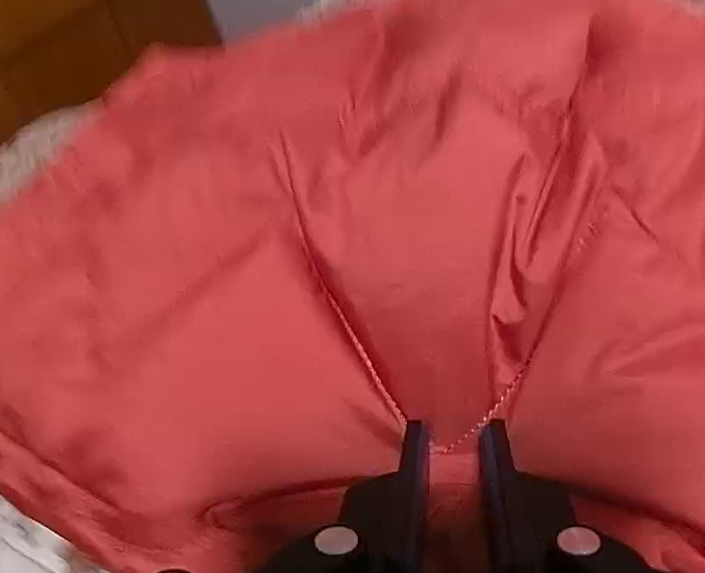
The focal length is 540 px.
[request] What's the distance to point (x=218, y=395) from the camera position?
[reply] about 14.1 centimeters
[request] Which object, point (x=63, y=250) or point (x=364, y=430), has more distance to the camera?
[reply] point (x=63, y=250)
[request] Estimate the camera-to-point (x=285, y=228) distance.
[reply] about 16.3 centimeters
